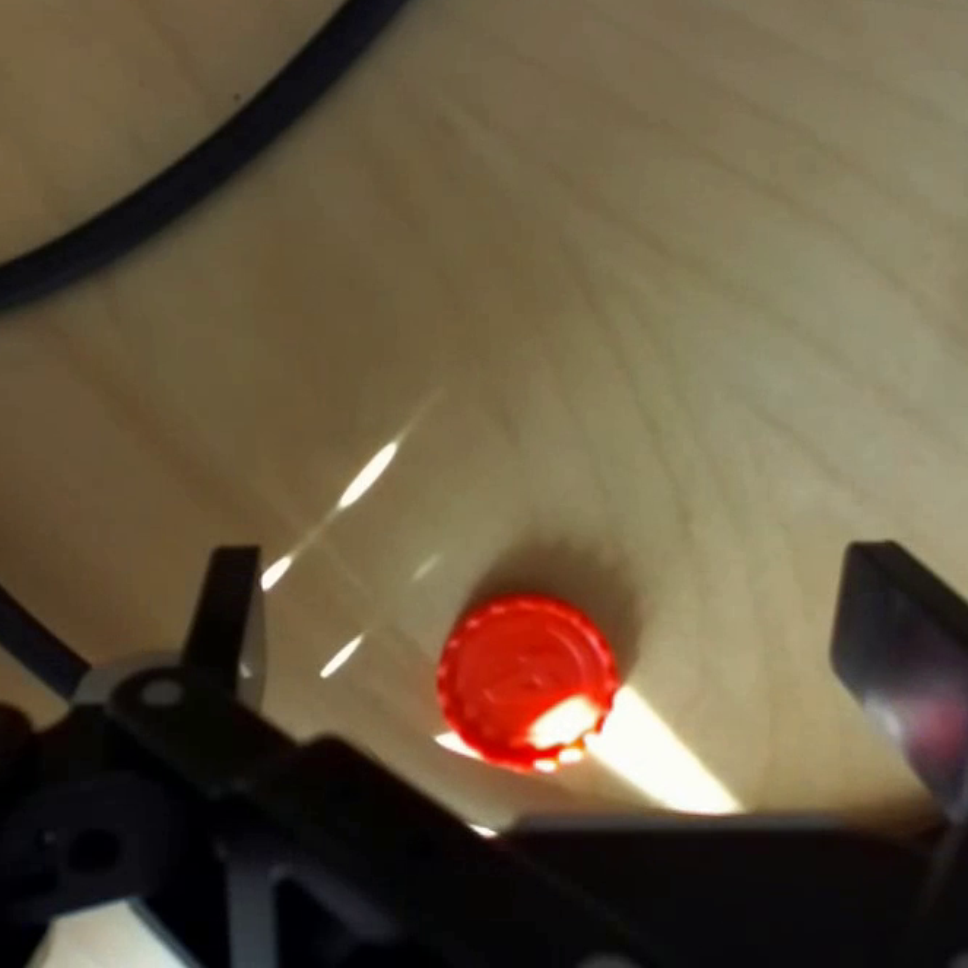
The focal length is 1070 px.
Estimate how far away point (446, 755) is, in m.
0.20
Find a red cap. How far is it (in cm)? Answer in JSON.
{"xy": [527, 659], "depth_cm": 18.7}
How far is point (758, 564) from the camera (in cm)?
18.3
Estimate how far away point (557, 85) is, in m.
0.17
